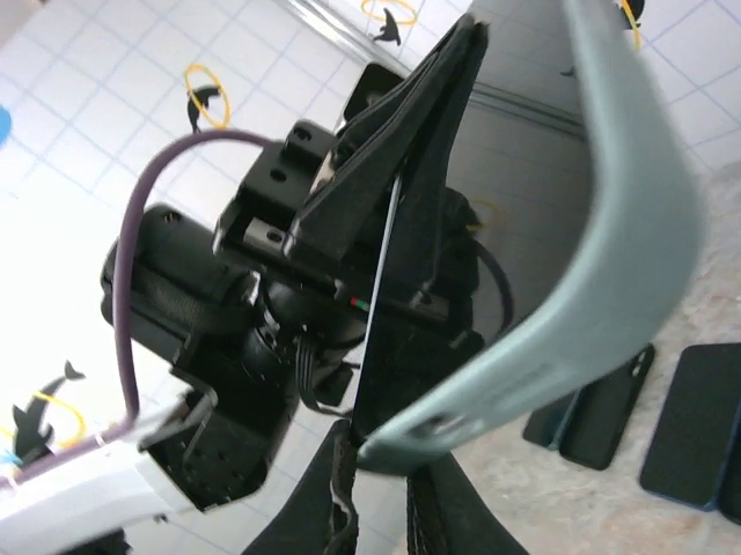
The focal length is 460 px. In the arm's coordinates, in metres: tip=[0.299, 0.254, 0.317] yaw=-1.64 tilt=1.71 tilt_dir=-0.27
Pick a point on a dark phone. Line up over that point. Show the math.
Dark phone: at (686, 463)
Going straight down, the gripper lands: below the image
Gap right in the image ≈ 0.003 m
Gap up in the image ≈ 0.249 m
Image right, in the arm's axes = (cos(yaw), sin(yaw)) = (cos(-1.64), sin(-1.64)) = (-0.069, -0.998)
Image up, in the arm's axes = (-sin(yaw), cos(yaw)) = (0.998, -0.069)
Move = gap right * image right + gap up * image up = 0.003 * (-0.069, -0.998) + 0.249 * (0.998, -0.069) = (0.248, -0.020) m
Goal = tip + move = (0.299, 0.254) + (0.248, -0.020) = (0.547, 0.234) m
Distance to move = sqrt(0.248^2 + (-0.020)^2) = 0.249 m
Lined up before moving (within 0.02 m)? 0.249 >= 0.02, so no
